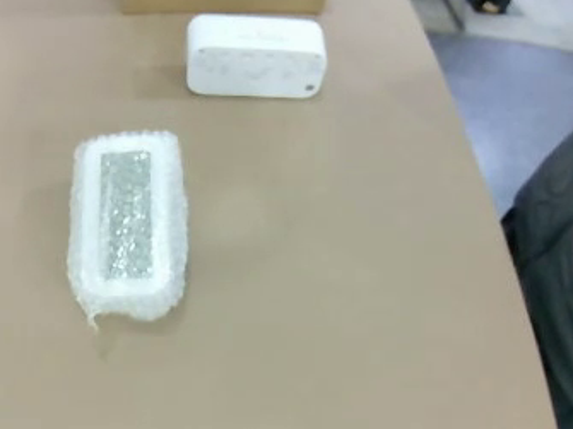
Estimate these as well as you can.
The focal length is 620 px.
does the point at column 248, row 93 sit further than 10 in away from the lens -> yes
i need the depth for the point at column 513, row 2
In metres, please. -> 2.564 m
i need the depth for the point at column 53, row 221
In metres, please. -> 0.522 m
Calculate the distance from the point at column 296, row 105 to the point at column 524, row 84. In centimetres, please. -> 185.6 cm
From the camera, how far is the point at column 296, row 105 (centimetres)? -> 64.8 cm
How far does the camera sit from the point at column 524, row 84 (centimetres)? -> 222.8 cm
